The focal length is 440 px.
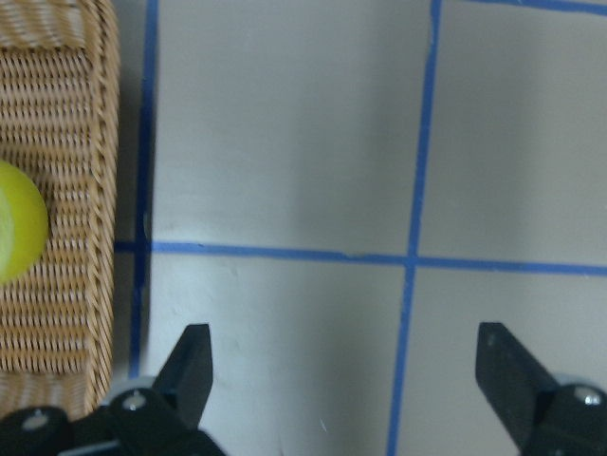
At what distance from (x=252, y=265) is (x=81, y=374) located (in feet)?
0.532

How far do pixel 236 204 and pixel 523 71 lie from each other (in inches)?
10.99

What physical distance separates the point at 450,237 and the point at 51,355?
355mm

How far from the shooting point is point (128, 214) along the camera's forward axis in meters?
0.377

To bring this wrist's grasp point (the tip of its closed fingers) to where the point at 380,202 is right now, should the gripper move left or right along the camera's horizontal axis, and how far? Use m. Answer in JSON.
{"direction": "right", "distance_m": 0.050}

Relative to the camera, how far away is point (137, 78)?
368mm

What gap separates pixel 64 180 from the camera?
1.182ft

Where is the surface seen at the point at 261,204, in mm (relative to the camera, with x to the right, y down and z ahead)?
(-43, -19, 386)

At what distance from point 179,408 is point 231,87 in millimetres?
312

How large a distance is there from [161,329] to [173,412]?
0.311m

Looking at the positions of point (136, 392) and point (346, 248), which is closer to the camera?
point (136, 392)

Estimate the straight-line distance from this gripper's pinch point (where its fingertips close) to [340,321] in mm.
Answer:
246

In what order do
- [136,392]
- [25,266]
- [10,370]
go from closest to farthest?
1. [136,392]
2. [25,266]
3. [10,370]

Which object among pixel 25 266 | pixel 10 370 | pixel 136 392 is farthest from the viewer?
pixel 10 370

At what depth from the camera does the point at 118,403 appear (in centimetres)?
9.7

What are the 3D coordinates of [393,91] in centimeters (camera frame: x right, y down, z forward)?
(7.1, -11.7, 38.6)

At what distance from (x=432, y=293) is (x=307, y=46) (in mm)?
243

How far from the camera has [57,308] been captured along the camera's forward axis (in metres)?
0.363

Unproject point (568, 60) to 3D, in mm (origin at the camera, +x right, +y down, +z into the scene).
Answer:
(230, -148, 395)

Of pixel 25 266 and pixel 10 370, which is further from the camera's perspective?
pixel 10 370

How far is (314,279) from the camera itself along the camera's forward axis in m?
0.395

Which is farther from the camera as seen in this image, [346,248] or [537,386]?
[346,248]

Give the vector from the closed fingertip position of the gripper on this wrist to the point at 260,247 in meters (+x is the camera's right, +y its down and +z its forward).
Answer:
(-0.056, -0.020, 0.230)

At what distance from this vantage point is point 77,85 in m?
0.356

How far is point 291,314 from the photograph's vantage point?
0.396 meters

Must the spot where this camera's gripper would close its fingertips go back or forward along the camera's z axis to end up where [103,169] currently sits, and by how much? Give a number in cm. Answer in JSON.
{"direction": "forward", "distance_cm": 15.2}

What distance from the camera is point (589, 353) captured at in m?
0.421
